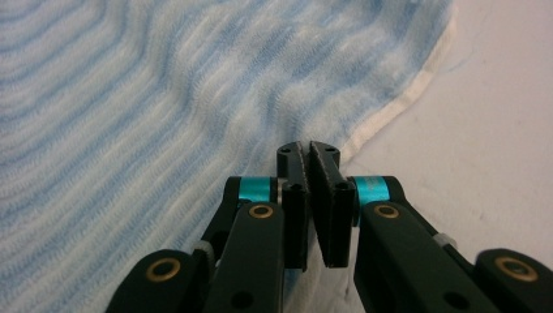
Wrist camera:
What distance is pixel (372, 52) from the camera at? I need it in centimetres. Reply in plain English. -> The camera is 14.5 centimeters from pixel (372, 52).
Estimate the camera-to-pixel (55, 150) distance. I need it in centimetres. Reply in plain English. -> Approximately 11.6 centimeters.
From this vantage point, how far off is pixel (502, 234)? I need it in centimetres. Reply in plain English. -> I'd say 10.8 centimeters.
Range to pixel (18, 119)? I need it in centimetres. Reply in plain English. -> I'd estimate 12.2 centimeters.
